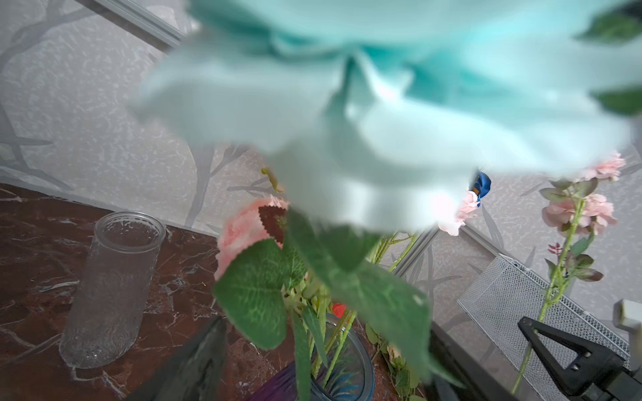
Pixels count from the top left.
**For an observer opposite the camera and looking at it, does the pink flower at (451, 230) appear to the left of the vase at (351, 382)?**
yes

**Is it accurate to tell a viewer of this photo that the vase at (351, 382) sits on the left side of the pink flower at (451, 230)?**
yes

